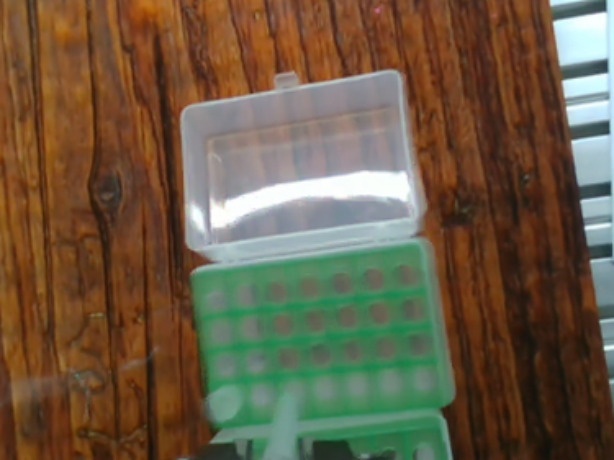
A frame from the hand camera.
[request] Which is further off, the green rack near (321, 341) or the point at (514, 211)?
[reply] The farther one is the point at (514, 211).
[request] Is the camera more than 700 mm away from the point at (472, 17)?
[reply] no
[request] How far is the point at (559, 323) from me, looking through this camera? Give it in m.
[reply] Maybe 0.494 m.
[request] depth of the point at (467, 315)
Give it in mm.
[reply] It's 502 mm away.
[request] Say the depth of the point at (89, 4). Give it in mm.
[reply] About 537 mm from the camera.
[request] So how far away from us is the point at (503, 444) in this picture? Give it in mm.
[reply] Approximately 497 mm.
